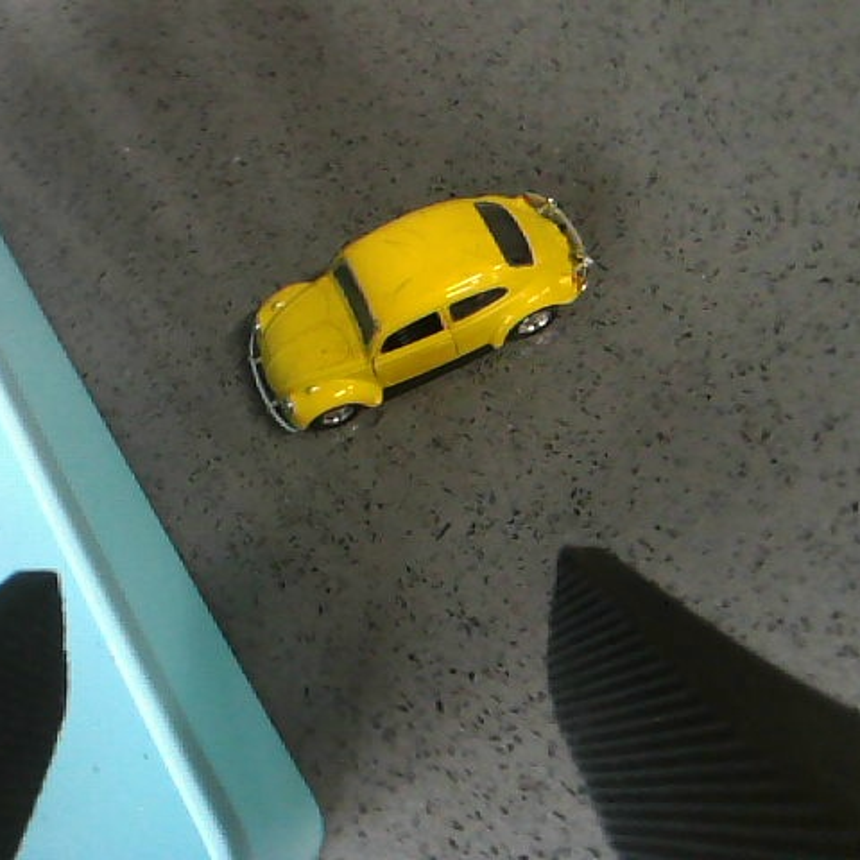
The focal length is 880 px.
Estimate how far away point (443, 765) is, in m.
0.24
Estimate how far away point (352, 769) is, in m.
0.25
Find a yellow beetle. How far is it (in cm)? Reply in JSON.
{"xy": [463, 276], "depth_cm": 25.6}
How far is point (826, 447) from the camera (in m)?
0.25
